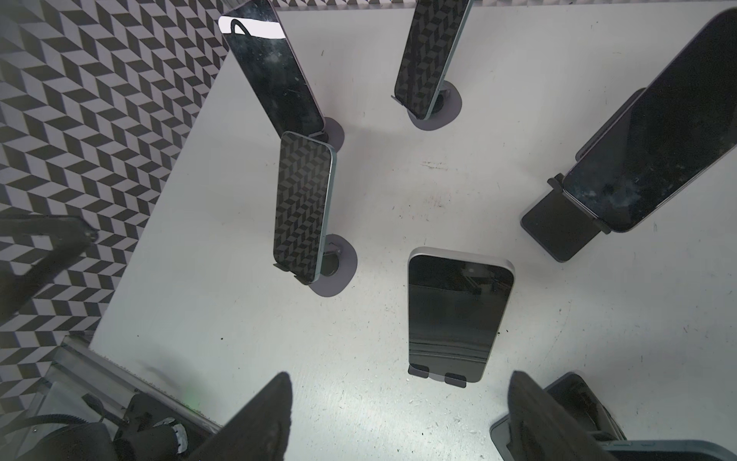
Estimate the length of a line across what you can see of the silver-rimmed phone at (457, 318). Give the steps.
Actual span ≈ 6.7 cm
Edges: (408, 309), (499, 326)
Span in the image = √((499 - 408)² + (326 - 309)²) = 93 px
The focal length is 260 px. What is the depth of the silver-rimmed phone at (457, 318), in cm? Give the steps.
Distance = focal length · actual span / span in the image = 260 · 6.7 / 93 = 18.7 cm
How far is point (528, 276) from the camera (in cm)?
31.6
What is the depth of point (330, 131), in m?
0.45
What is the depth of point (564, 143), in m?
0.35
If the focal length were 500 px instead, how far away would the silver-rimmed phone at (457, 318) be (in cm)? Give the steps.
Distance = focal length · actual span / span in the image = 500 · 6.7 / 93 = 36.0 cm
